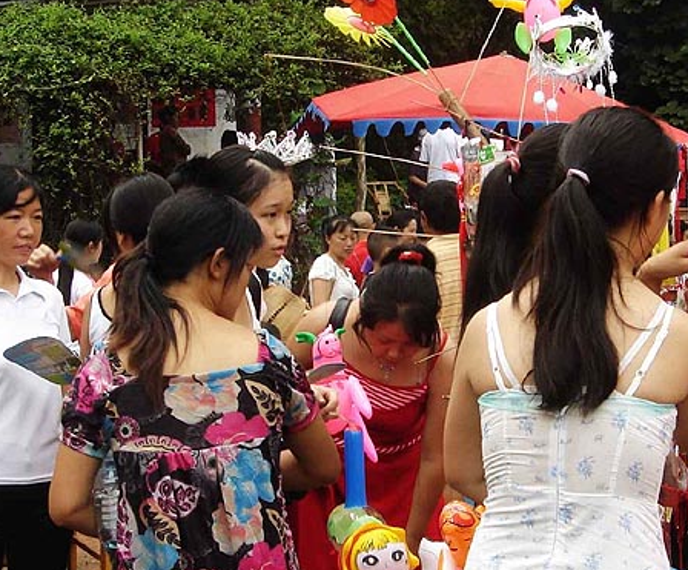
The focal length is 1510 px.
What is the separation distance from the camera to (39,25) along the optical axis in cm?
1102

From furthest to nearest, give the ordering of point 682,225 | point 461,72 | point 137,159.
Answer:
point 137,159
point 461,72
point 682,225

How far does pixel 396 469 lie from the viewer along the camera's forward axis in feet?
12.6

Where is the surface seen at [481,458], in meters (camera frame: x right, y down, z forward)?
(0.22, 0.28, 2.44)

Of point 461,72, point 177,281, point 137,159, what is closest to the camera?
point 177,281

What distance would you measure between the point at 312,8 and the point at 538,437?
409 inches

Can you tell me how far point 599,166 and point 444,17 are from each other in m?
13.6

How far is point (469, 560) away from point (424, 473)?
1159 mm

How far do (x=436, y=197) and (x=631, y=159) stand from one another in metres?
2.79

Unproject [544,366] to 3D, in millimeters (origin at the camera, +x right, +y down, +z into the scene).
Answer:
(293, 119, 2197)

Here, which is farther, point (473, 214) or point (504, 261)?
point (473, 214)

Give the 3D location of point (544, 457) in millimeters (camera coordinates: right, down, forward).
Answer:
(298, 255, 2230)

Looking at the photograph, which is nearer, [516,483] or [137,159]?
[516,483]

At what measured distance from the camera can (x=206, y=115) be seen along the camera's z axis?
462 inches

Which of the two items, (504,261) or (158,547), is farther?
(504,261)

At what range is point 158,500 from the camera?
2541 mm

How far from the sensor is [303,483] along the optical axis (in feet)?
9.21

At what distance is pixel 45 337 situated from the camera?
10.6 ft

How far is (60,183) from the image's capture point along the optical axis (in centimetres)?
1105

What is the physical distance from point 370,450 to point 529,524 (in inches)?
50.0

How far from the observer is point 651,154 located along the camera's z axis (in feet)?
7.47

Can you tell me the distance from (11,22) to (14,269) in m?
7.90

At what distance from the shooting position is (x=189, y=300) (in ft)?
8.68
